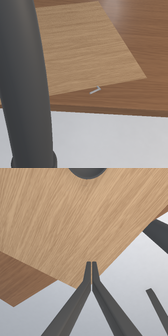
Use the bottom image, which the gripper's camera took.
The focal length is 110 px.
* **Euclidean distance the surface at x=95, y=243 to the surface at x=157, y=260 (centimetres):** 103.3
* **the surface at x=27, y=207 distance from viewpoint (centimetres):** 26.9
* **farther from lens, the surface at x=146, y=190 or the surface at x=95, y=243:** surface at x=95, y=243
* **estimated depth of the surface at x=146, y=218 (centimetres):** 25.0
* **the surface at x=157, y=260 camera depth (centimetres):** 104.6
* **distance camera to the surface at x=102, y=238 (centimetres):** 29.0
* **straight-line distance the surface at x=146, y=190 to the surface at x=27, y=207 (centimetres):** 28.2
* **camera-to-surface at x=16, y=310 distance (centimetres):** 170.6
